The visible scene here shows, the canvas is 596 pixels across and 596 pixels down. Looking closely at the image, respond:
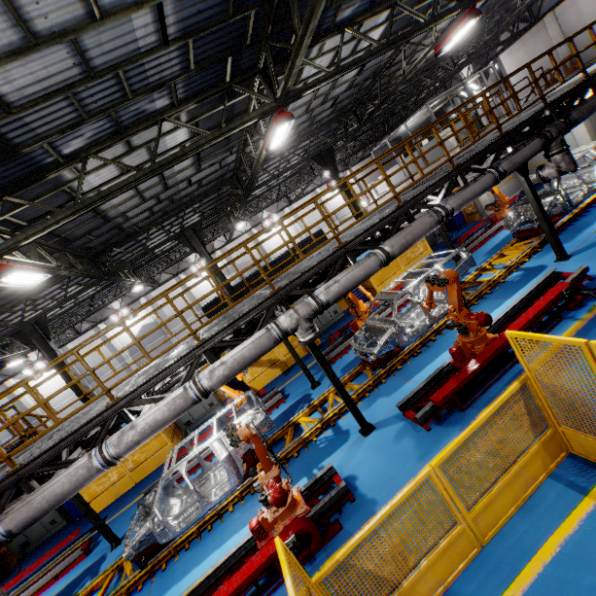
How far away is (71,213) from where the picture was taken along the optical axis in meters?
6.84

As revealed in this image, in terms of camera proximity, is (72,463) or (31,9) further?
(72,463)

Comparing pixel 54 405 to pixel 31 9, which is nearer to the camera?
pixel 31 9

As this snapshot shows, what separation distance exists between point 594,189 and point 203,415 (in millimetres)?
18542

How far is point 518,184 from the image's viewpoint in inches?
728

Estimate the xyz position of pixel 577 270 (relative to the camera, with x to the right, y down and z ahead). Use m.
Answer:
(7.11, -0.69, 8.00)

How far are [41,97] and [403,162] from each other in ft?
37.8

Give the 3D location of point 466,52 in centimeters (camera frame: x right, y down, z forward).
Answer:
(1026, -1495, 1898)

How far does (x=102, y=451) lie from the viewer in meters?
5.70

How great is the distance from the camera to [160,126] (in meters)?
7.35

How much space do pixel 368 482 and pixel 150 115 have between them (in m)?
9.48

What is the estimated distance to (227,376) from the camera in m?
6.28

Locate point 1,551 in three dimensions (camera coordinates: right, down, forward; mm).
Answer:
(-12483, 10680, 13038)

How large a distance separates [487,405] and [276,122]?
27.5ft

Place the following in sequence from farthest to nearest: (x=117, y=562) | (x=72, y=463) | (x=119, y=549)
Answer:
(x=119, y=549), (x=117, y=562), (x=72, y=463)

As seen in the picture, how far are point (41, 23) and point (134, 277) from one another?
59.4ft

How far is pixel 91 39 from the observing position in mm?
4731

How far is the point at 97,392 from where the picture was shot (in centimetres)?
2710

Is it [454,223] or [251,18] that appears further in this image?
[454,223]

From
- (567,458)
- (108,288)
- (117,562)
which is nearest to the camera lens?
(567,458)

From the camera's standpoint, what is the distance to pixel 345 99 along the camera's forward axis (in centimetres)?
1477

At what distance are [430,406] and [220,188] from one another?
13959mm

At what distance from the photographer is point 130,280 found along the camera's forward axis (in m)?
18.3
